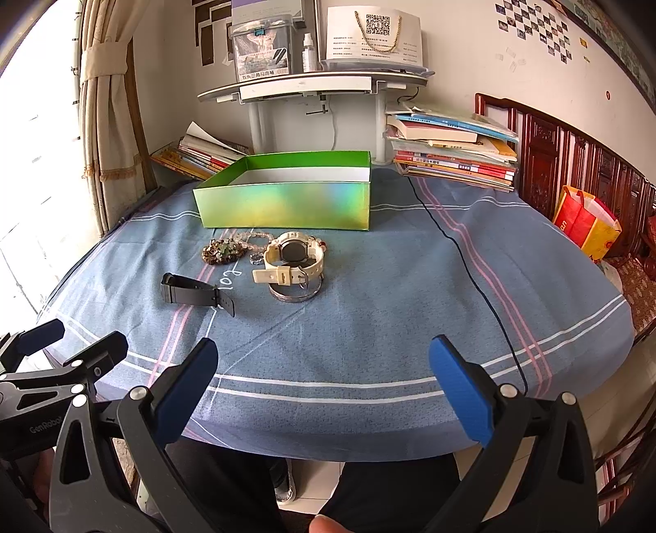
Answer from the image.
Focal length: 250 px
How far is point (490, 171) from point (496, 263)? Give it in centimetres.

approx. 33.0 centimetres

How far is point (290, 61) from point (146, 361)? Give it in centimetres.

approx. 62.6 centimetres

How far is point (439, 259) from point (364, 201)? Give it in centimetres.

approx. 12.3 centimetres

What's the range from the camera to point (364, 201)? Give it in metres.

approx. 0.326 metres

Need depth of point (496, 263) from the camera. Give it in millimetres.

approx. 279 millimetres

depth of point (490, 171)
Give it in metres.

approx. 0.467 metres

